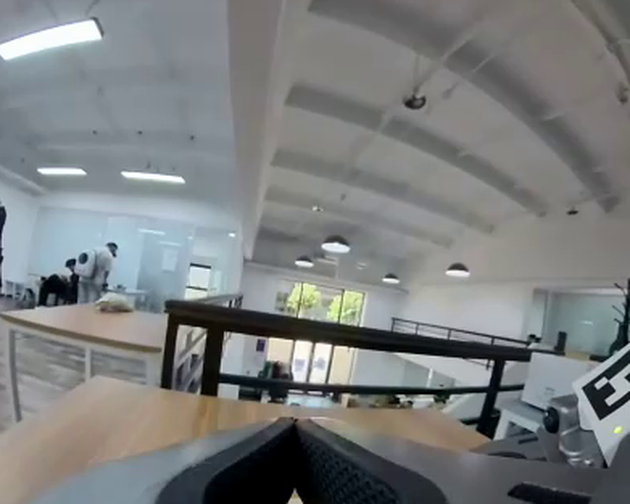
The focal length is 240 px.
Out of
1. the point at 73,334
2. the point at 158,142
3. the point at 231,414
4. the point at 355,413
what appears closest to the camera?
the point at 231,414

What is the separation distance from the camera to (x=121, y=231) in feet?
13.51

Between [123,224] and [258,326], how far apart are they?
5.16 m

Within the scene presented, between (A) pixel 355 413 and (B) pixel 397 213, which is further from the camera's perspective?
(B) pixel 397 213

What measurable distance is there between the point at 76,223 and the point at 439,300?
879.0 centimetres

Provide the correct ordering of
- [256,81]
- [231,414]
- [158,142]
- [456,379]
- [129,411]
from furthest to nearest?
[456,379], [158,142], [256,81], [231,414], [129,411]

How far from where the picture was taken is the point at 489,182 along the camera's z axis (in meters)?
3.78

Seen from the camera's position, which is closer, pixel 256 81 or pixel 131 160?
pixel 256 81

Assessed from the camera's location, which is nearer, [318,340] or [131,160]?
[318,340]

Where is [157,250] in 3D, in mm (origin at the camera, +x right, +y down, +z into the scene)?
(-3139, -133, 4313)

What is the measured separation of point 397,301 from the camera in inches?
250.59

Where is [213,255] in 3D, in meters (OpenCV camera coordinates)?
(-2.163, 0.023, 4.954)

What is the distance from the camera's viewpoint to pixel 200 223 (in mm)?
4834

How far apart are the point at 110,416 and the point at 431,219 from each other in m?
6.16

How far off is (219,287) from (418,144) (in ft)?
14.65

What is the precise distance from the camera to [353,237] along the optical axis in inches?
246.29

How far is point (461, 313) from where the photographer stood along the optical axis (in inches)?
215.29

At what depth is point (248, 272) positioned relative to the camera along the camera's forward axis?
5754 mm

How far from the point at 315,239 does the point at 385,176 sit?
7.870 ft

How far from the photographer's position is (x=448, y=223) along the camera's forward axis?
561.1 cm

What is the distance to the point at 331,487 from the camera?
2.39 inches

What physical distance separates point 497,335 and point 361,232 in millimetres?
3979

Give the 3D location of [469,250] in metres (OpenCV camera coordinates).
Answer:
(3.888, -0.153, 5.765)
